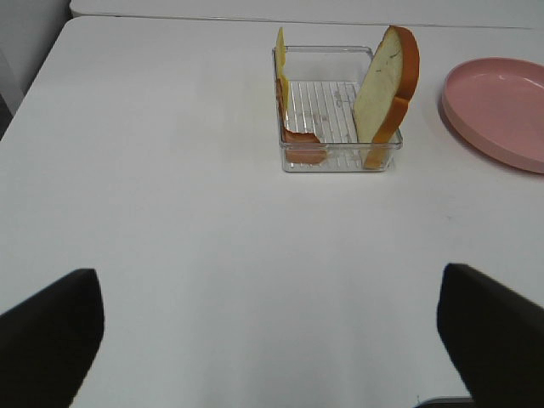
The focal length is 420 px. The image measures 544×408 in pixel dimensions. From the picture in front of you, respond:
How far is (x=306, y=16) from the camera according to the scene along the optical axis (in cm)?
70.9

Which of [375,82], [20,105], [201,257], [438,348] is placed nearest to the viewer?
[438,348]

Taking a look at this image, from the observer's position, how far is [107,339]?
0.344 m

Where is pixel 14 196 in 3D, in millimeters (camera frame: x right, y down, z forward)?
(-262, 12, 434)

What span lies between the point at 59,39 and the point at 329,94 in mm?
404

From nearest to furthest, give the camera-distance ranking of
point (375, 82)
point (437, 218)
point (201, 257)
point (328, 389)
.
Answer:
point (328, 389) < point (201, 257) < point (437, 218) < point (375, 82)

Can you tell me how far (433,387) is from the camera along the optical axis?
33.4 centimetres

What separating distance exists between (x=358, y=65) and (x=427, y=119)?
0.119 m

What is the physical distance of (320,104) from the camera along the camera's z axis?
1.846 ft

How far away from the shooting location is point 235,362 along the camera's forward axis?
1.104 ft

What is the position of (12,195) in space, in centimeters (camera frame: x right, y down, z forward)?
(-26.5, 1.1, 43.4)

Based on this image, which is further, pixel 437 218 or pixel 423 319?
pixel 437 218

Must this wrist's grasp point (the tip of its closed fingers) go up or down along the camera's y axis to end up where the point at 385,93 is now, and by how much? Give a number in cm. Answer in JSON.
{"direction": "up", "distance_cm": 12.8}

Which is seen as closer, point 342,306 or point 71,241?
point 342,306

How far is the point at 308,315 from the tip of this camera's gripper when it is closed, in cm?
26.1

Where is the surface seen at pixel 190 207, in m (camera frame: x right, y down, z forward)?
(-0.083, 0.024, 0.437)

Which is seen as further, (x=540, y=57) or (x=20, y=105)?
(x=540, y=57)

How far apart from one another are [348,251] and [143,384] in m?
0.214

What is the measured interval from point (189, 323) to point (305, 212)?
0.161 metres

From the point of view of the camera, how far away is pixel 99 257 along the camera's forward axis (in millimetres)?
393

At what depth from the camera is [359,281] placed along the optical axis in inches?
15.39

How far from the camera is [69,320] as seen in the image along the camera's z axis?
0.333 feet

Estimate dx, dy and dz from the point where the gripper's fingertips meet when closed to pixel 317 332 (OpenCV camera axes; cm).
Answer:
(4.0, 9.3, 23.5)

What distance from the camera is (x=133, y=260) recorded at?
0.393 m

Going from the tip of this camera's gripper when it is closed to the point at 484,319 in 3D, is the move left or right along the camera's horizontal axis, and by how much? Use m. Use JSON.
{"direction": "right", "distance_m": 0.050}

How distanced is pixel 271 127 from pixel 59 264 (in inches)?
11.04

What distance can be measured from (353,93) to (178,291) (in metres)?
0.360
